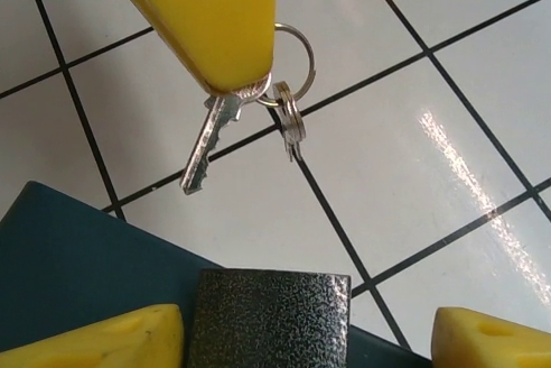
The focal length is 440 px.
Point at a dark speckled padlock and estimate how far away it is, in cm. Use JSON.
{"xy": [270, 333], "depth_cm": 8.5}
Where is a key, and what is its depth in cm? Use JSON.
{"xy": [225, 108], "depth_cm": 10.4}
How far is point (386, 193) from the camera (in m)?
0.24
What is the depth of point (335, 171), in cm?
24.2
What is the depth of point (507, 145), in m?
0.24
